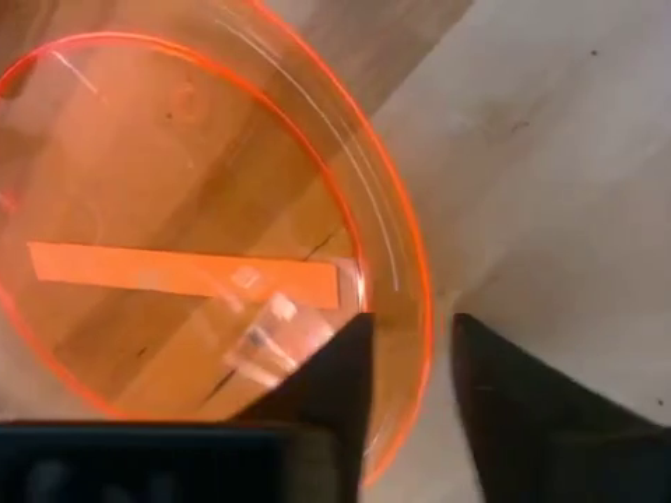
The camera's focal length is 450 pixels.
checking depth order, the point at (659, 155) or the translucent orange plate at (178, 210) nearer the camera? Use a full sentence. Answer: Comparing the point at (659, 155) and the translucent orange plate at (178, 210), the smaller distance from the camera belongs to the point at (659, 155).
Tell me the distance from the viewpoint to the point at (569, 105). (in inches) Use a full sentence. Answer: Looking through the camera, the point at (569, 105) is about 2.9 in away.
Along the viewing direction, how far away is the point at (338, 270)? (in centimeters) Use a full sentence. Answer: In camera coordinates, the point at (338, 270) has a depth of 10.0 cm.
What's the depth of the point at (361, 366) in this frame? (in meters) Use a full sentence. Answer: From the lens, the point at (361, 366) is about 0.076 m away.
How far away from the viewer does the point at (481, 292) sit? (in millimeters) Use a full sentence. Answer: The point at (481, 292) appears at a camera distance of 91 mm.
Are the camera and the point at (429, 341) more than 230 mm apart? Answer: No
